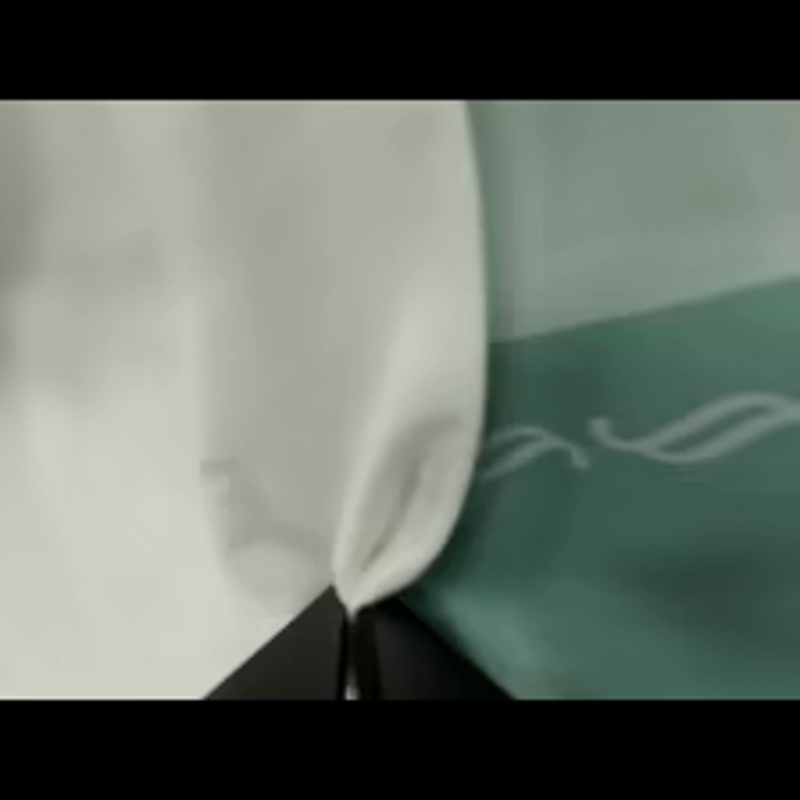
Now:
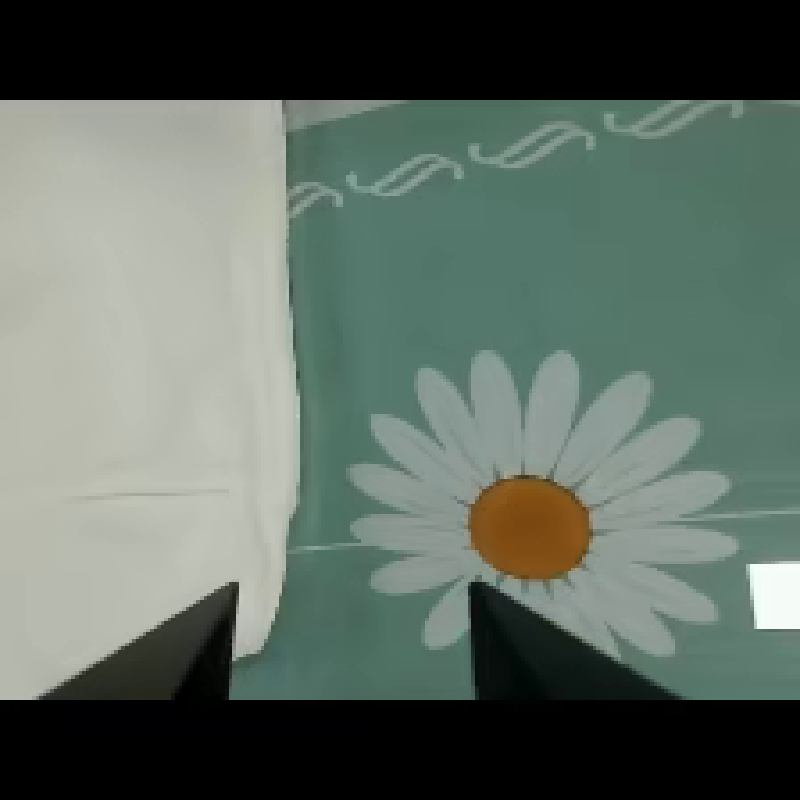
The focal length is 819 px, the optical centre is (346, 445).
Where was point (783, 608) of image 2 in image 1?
out of view
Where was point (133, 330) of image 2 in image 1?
[143, 575]
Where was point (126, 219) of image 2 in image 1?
[109, 451]
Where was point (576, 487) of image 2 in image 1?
out of view
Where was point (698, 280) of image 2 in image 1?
out of view
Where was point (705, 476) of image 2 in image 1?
out of view
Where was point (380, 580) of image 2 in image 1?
out of view
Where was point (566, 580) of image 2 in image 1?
out of view
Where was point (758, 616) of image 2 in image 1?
out of view
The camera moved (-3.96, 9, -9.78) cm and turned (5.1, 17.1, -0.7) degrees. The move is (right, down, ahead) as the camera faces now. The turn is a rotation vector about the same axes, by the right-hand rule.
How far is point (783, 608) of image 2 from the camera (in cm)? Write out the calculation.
In image 1: out of view, so can't triangulate
Depth ≈ 25.4 cm
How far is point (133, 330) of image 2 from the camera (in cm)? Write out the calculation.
In image 1: (143, 575)
Lens distortion: small
Without the rotation = (143, 575) rotated by (-5.1, -17.1, 0.7) degrees = (-157, 670)
Disparity in y = 670 - 330 = 340 px
Pixels from centre = 670 - 445 = 225 px
Depth = (focal length × move down - pixels from centre × move ahead) / disparity = (819 × 9 - 225 × (-9.78)) / 340 = (7371 - (-2200.5)) / 340 = 9571.5 / 340 = 28.2 cm
